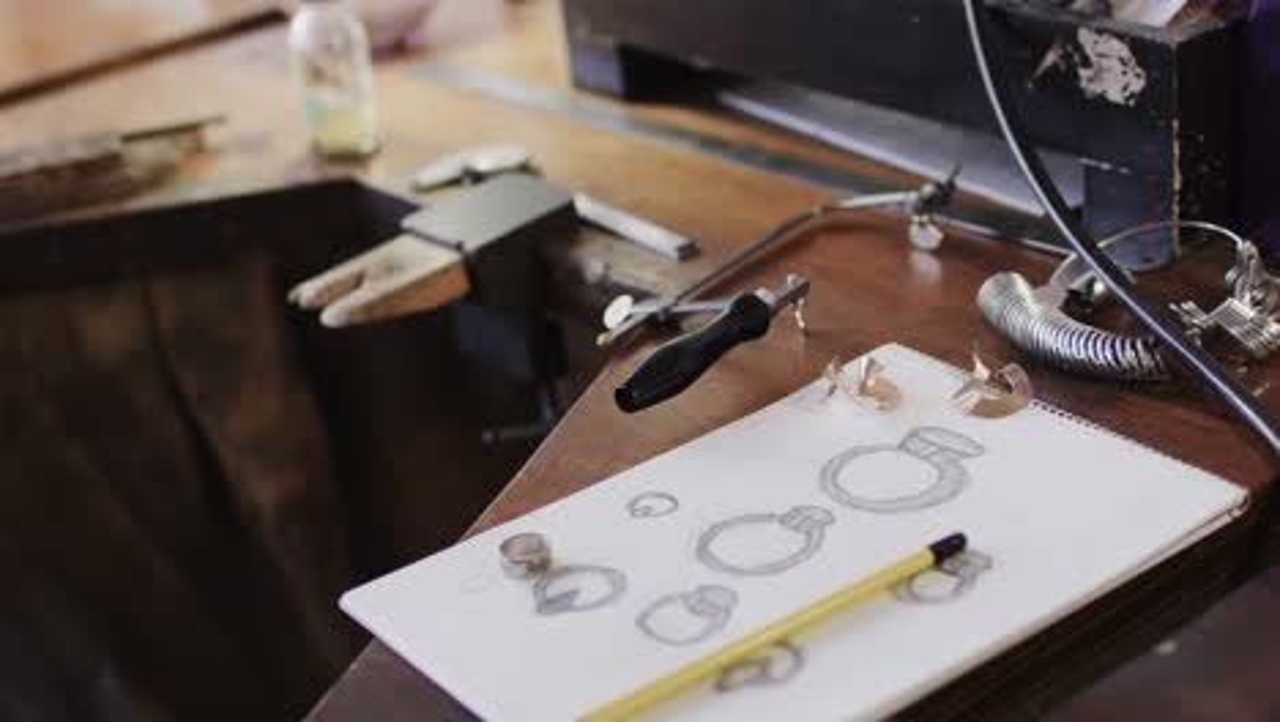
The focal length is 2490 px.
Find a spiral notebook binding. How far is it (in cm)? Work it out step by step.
Pixel: (1081, 422)
Opposite edges: (901, 345), (1251, 499)
Apparent size = sqrt((1251 - 901)^2 + (499 - 345)^2) = 382 px
Physical size: about 17.2 cm
Distance = focal length * physical size / apparent size = 2490 * 17.2 / 382 = 112.1 cm
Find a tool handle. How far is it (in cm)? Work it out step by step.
Pixel: (693, 354)
Opposite edges: (619, 406), (767, 304)
Apparent size = sqrt((767 - 619)^2 + (406 - 304)^2) = 180 px
Physical size: about 8.4 cm
Distance = focal length * physical size / apparent size = 2490 * 8.4 / 180 = 116.2 cm
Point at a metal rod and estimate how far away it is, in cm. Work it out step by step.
Pixel: (748, 255)
Opposite edges: (597, 337), (917, 190)
Apparent size = sqrt((917 - 597)^2 + (337 - 190)^2) = 352 px
Physical size: about 17.9 cm
Distance = focal length * physical size / apparent size = 2490 * 17.9 / 352 = 126.6 cm
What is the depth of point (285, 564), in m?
1.680
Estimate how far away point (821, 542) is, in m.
1.051
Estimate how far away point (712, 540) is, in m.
1.061
